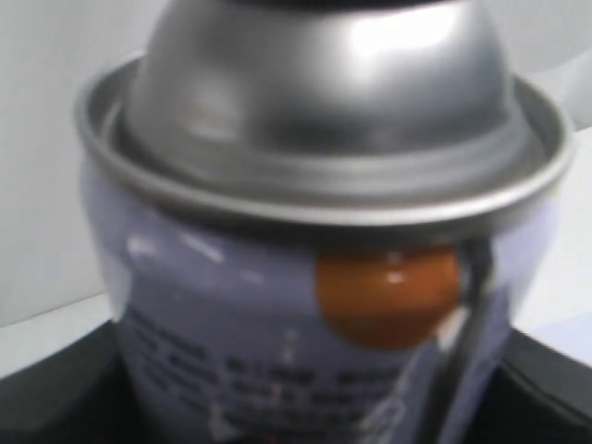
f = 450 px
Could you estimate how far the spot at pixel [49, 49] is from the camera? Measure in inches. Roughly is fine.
It's about 13 inches away.
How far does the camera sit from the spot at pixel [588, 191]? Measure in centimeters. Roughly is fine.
It's about 47 centimeters away.
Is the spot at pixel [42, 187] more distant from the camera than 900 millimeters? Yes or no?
no
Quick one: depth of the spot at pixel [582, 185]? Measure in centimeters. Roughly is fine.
About 47 centimeters.
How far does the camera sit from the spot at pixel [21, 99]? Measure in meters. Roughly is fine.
It's 0.36 meters away.
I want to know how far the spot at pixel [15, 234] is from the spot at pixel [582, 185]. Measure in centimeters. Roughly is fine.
The distance is about 57 centimeters.
